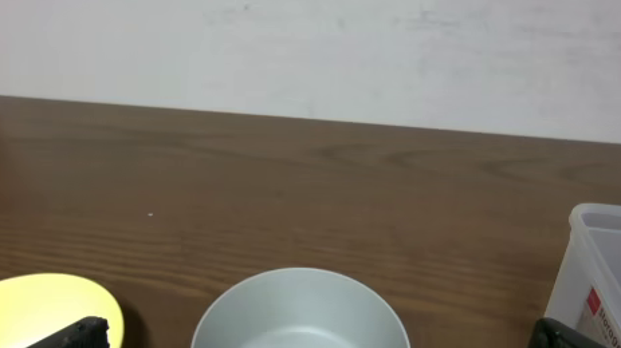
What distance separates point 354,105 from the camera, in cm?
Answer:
59.7 centimeters.
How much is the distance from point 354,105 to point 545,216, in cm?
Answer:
27.6 centimeters.
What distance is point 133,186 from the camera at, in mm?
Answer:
451 millimeters.
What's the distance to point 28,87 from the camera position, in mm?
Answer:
638 millimeters.
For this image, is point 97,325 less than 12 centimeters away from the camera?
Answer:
Yes.
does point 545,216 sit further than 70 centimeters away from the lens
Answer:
No.
